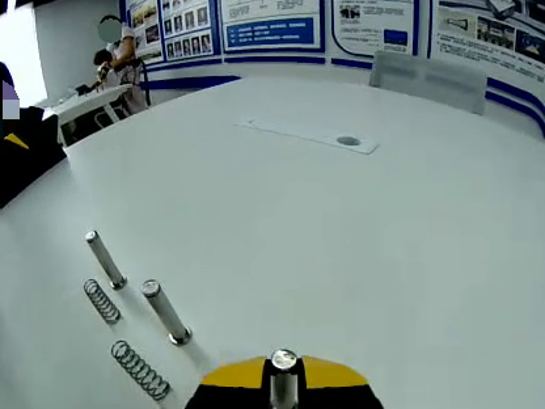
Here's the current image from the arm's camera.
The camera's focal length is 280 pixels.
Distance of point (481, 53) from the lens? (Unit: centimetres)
about 125.8 cm
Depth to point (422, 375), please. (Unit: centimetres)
about 13.4 cm
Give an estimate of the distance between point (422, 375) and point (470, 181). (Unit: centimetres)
about 31.7 cm
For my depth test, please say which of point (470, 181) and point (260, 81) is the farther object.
point (260, 81)
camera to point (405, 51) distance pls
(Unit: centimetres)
about 162.5 cm
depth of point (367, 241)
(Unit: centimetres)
about 24.5 cm
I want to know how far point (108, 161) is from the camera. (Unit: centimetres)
about 47.2 cm
